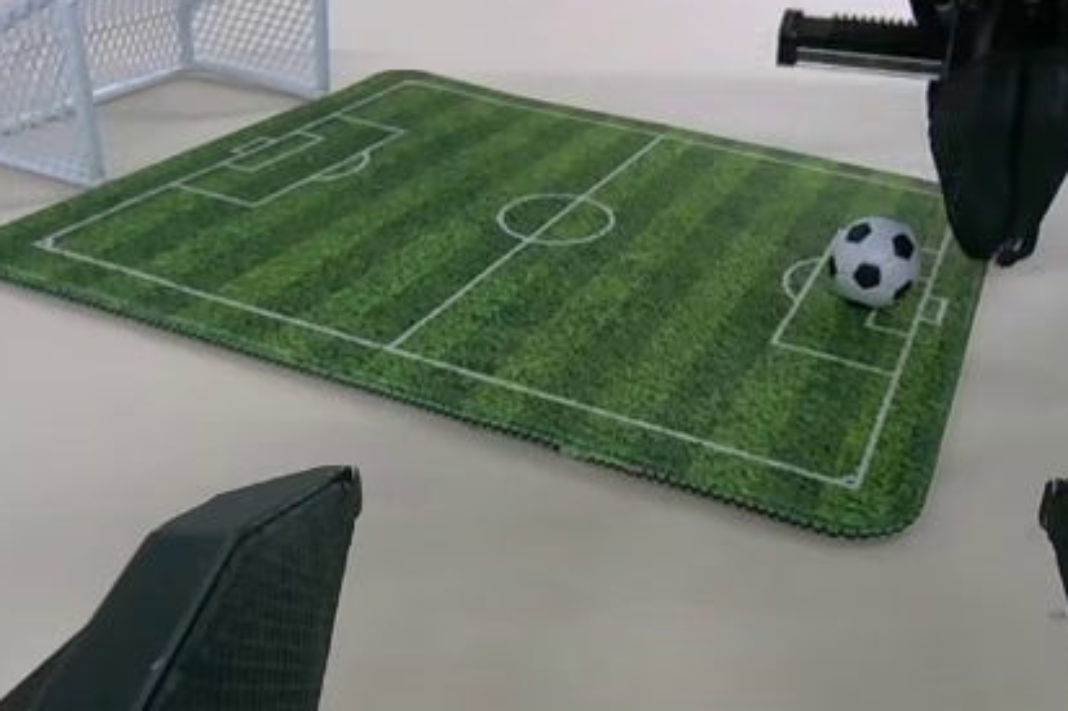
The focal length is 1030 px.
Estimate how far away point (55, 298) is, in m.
0.237
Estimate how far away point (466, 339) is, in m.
0.228
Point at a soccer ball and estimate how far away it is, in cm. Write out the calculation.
Location: (872, 262)
Opposite edges: (874, 215), (874, 308)
Size in pixels = 308 - 215 = 93 px
True size ≈ 2.2 cm
Depth = focal length × true size / size in pixels = 1030 × 2.2 / 93 = 24.4 cm
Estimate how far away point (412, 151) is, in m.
0.327
